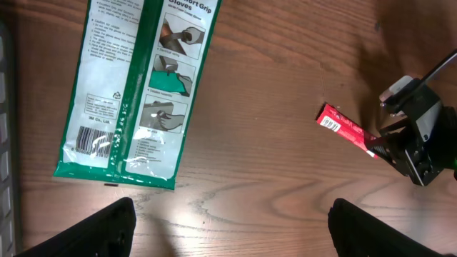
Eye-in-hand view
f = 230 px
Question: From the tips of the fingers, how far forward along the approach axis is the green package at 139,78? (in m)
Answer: ~0.19 m.

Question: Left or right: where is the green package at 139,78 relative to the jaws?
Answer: Left.

